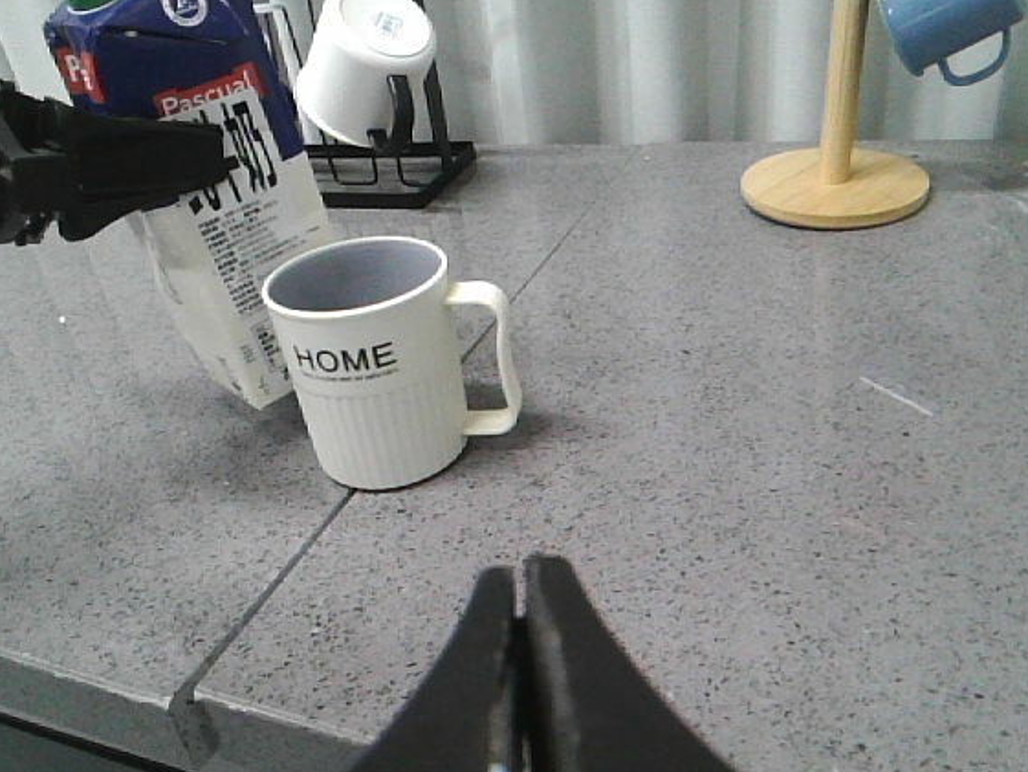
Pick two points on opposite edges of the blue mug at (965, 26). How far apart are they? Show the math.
Actual size ≈ 6.4 cm
Endpoints: (887, 26), (1010, 26)
Size in the image = 1010 − 887 = 123 px
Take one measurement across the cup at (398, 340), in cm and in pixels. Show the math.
Actual size ≈ 11.0 cm
Endpoints: (364, 238), (442, 469)
Size in the image = √((442 − 364)² + (469 − 238)²) = 244 px
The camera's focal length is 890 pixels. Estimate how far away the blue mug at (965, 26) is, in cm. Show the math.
Depth = focal length × actual size / size in the image = 890 × 6.4 / 123 = 46.3 cm
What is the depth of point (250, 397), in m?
0.441
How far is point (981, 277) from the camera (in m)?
0.500
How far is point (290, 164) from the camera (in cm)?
41.7
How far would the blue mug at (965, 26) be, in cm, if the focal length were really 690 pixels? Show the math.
Depth = focal length × actual size / size in the image = 690 × 6.4 / 123 = 35.9 cm
